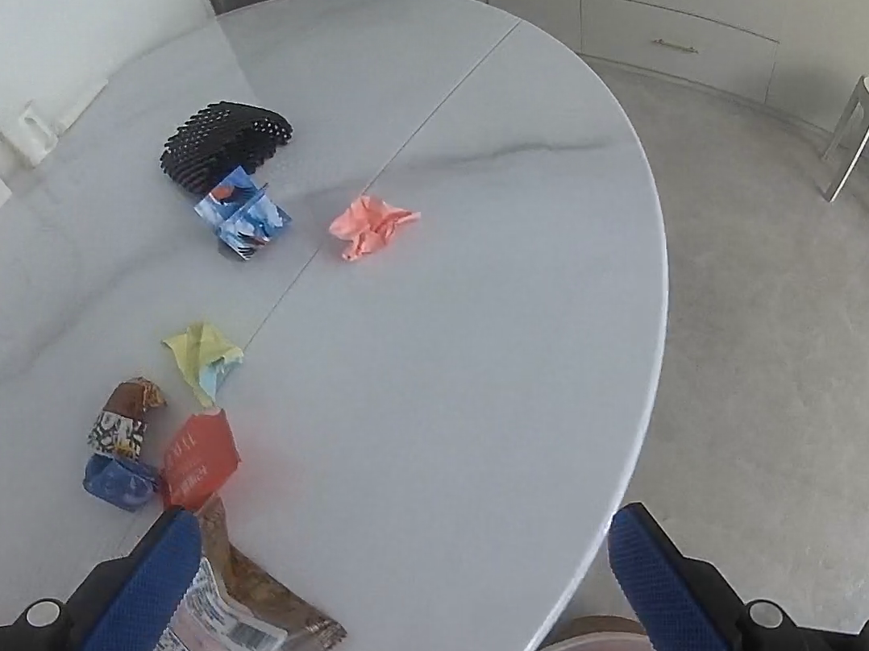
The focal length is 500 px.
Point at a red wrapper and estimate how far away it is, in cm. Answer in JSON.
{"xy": [200, 457], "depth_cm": 24.3}
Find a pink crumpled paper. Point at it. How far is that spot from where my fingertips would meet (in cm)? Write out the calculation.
Where the fingertips would meet: at (407, 509), depth ≈ 12.9 cm
Pink crumpled paper: at (373, 225), depth ≈ 32.1 cm
Forward = object depth - fingertip depth = 32.1 - 12.9 = 19.2 cm
Right of the fingertips ≈ -2.1 cm
Down from the fingertips ≈ -13.4 cm
Distance = sqrt(forward^2 + right^2 + down^2) = sqrt(19.2^2 + (-2.1)^2 + (-13.4)^2) = 23.5 cm
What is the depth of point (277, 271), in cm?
34.5
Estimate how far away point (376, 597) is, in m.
0.226
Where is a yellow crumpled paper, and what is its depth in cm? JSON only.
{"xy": [205, 356], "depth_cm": 28.6}
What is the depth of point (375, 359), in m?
0.291
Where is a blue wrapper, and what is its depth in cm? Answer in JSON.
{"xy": [119, 481], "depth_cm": 25.5}
